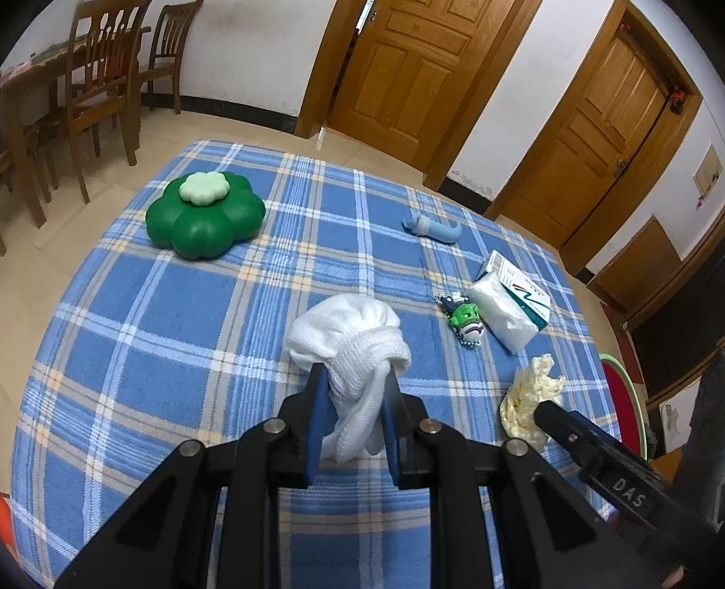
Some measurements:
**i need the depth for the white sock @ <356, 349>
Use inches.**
4.4

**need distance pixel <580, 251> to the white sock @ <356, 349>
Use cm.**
238.6

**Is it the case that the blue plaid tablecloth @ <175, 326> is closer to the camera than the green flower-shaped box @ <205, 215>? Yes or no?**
Yes.

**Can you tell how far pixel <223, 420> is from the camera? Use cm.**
12.4

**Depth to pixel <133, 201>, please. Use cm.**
18.5

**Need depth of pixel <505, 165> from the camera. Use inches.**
56.3

